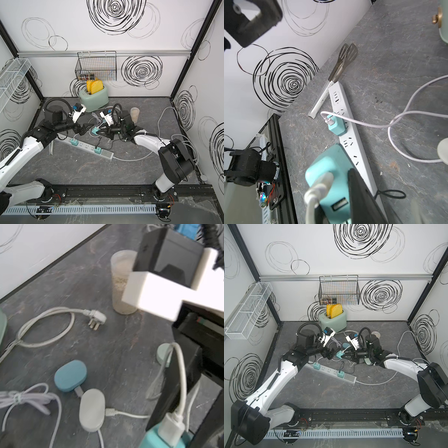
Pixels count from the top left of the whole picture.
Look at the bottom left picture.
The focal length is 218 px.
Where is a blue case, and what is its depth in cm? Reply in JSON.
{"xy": [70, 376], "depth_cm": 38.8}
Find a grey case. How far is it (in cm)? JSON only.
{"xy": [92, 410], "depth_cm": 34.9}
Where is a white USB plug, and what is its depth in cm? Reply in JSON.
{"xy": [170, 427], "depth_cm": 15.0}
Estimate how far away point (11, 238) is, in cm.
53.9
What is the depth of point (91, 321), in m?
0.476
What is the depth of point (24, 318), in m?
0.504
